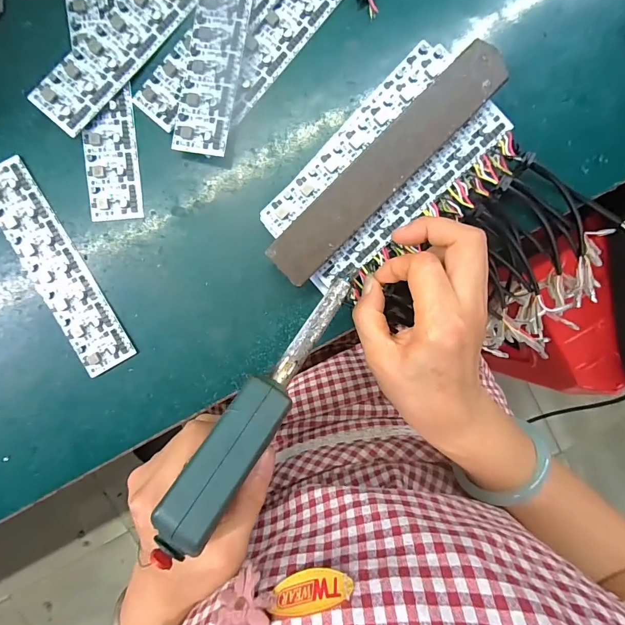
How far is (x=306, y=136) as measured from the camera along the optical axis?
10.83 inches

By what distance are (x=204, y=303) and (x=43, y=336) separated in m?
0.129

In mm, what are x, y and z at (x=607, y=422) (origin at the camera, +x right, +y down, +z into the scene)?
(846, 311, 1117)

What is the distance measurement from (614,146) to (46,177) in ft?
1.461

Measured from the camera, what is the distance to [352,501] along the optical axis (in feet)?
0.772

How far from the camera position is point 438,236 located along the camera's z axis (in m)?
0.224

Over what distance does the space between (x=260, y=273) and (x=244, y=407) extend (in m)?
0.127

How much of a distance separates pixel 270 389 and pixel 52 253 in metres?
0.215

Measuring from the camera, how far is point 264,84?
26.6 cm

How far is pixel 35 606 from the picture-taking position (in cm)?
106.3

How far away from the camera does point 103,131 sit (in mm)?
262

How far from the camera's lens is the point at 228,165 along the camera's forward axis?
275 millimetres

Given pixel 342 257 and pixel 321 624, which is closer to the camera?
pixel 321 624

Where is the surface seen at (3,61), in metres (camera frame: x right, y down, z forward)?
(-0.229, -0.185, 0.245)

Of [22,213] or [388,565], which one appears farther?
[22,213]

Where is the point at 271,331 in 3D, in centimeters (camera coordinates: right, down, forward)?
(-3.4, 1.4, 29.1)

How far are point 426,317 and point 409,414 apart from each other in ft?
0.218

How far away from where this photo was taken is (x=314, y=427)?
13.73 inches

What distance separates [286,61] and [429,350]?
0.237 m

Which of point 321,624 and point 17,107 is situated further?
point 17,107

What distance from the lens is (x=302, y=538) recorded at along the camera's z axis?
224 mm
